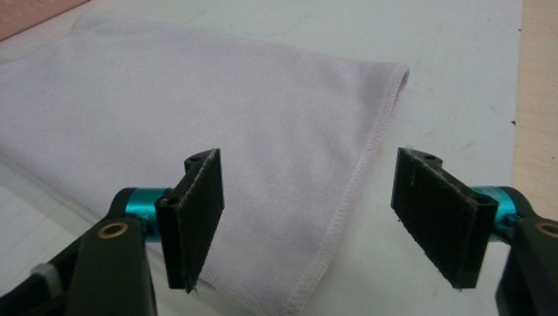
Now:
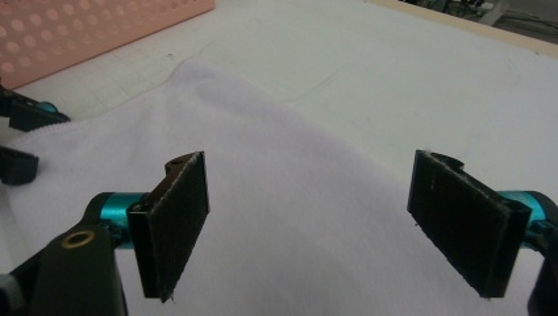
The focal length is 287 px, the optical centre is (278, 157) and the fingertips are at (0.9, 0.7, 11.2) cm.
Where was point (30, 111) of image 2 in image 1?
out of view
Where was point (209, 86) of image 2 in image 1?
[105, 26]
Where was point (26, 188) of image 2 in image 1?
out of view
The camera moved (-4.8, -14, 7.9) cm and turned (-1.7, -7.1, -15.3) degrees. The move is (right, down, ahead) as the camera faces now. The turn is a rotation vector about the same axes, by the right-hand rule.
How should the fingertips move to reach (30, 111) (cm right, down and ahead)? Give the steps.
Match in image 1: out of view, so can't triangulate
Estimated depth ≈ 22.5 cm
Right of the camera ≈ -19.6 cm
Down from the camera ≈ -3.7 cm
From the fingertips = (right, down, depth) − fingertips = (-19.6, -3.7, 22.5) − (0.9, 0.7, 11.2) = (-20.5, -4.4, 11.3) cm
Would the fingertips close on that exact spot? no
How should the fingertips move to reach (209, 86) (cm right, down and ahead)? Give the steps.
Match in image 1: (105, 26)
Lens distortion: small
With the camera's turn undone = (105, 26) rotated by (1.7, 7.1, 15.3) degrees = (187, -12)
Parallax in y = -12 − 86 = -98 px
Pixels from centre = -12 − 157 = -169 px
Depth = (focal length × move down − pixels from centre × move ahead) ÷ parallax = (287 × (-14) − (-169) × 7.9) ÷ (-98) = (-4018 − (-1335.1)) ÷ (-98) = -2682.9 ÷ (-98) = 27.4 cm
Right of the camera = (x − centre x) × depth ÷ focal length = (209 − 278) × 27.4 ÷ 287 = -6.6 cm
Down from the camera = (y − centre y) × depth ÷ focal length = (86 − 157) × 27.4 ÷ 287 = -6.8 cm
From the fingertips = (right, down, depth) − fingertips = (-6.6, -6.8, 27.4) − (0.9, 0.7, 11.2) = (-7.5, -7.5, 16.2) cm
Would the fingertips close on that exact spot? no
